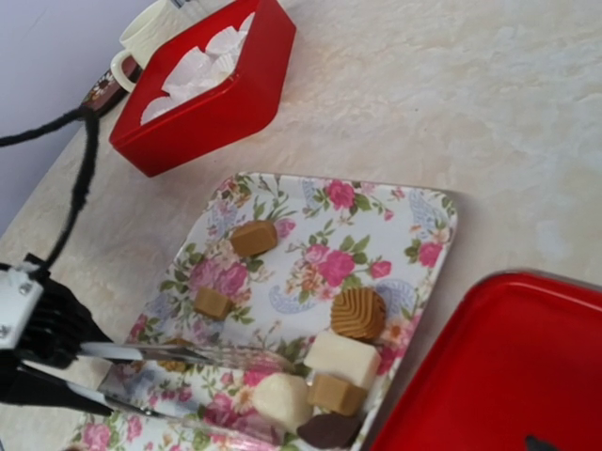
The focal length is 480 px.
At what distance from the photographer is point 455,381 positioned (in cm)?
21.3

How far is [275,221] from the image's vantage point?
0.348 meters

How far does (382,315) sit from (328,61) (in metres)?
0.283

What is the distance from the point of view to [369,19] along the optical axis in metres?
0.449

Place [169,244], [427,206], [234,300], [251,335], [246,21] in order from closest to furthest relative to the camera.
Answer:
[427,206] < [251,335] < [234,300] < [169,244] < [246,21]

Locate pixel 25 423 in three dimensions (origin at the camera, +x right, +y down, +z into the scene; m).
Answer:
(-0.254, 0.185, 0.395)

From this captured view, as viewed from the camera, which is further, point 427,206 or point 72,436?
point 72,436

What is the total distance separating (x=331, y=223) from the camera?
315mm

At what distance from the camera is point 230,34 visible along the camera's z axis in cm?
54.1

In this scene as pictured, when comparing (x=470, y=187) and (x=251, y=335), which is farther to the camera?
(x=251, y=335)

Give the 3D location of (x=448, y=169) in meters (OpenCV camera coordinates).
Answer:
(0.094, -0.035, 0.289)

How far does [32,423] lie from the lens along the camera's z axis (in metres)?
0.389

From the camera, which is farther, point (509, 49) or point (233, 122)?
point (233, 122)

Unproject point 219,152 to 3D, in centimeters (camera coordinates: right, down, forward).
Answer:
(-7.4, -7.1, 46.0)

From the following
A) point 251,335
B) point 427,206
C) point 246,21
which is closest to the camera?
point 427,206

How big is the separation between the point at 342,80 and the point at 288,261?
0.604 feet

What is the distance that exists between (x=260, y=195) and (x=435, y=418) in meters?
0.222

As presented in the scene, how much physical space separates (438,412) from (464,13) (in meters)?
0.318

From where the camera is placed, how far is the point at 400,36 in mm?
402

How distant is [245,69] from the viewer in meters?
0.411

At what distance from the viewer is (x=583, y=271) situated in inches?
8.17

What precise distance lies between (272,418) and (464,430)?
0.321ft

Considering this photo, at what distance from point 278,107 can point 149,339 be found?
23.9cm
